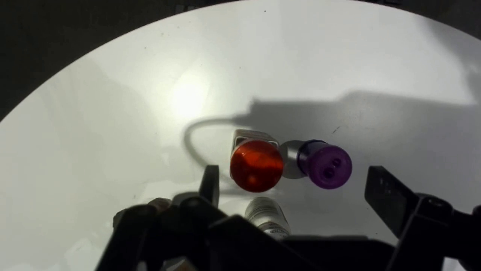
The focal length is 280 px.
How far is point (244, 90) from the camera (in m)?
0.323
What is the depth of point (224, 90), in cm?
32.2
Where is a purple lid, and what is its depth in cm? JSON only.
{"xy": [324, 163], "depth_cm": 27.4}
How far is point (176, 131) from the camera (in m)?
0.326
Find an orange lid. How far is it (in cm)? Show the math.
Position in the image: (256, 159)
Opposite edges: (230, 163), (282, 168)
Apparent size = √((282 - 230)² + (168 - 163)²) = 52 px
True size ≈ 4.2 cm
Distance = focal length · true size / apparent size = 280 · 4.2 / 52 = 22.6 cm
